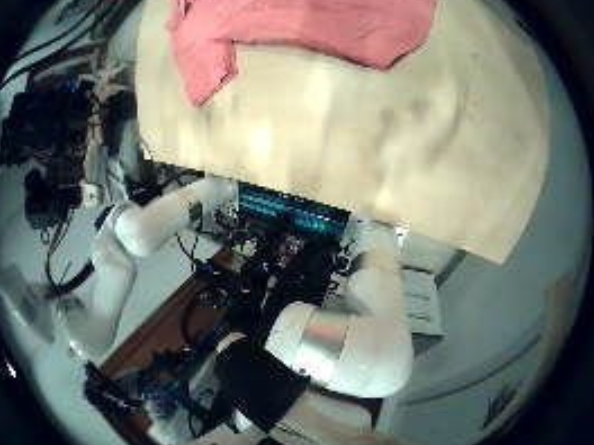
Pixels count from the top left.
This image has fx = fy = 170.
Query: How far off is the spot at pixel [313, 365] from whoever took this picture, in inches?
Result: From the viewpoint of this photo, the spot at pixel [313, 365] is 5.6 in away.
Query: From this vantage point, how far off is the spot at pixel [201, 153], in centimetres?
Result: The distance between the lens and the spot at pixel [201, 153] is 40.3 cm.
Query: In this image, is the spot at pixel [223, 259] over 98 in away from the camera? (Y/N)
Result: N
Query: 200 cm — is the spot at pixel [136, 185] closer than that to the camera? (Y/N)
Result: Y
